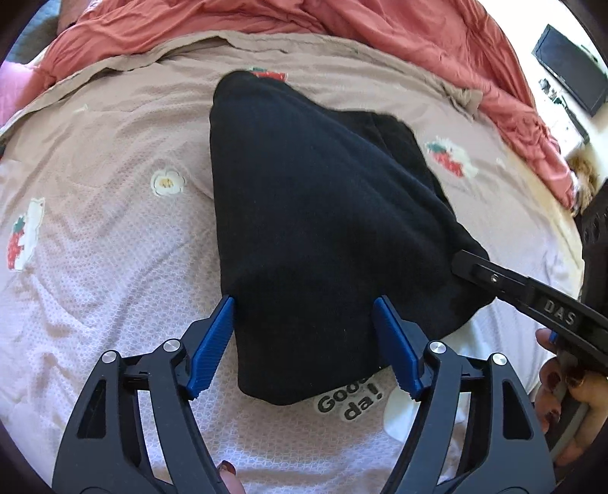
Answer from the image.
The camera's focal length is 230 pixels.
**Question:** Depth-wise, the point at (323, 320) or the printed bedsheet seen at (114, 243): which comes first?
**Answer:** The point at (323, 320) sits closer.

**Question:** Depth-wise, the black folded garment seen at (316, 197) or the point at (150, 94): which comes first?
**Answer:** The black folded garment seen at (316, 197) sits closer.

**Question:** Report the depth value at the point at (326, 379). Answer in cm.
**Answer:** 11.0cm.

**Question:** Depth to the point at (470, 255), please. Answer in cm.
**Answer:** It's 13.2cm away.

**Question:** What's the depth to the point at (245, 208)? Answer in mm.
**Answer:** Approximately 129mm.

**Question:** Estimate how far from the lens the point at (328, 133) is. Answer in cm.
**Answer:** Roughly 15.0cm.

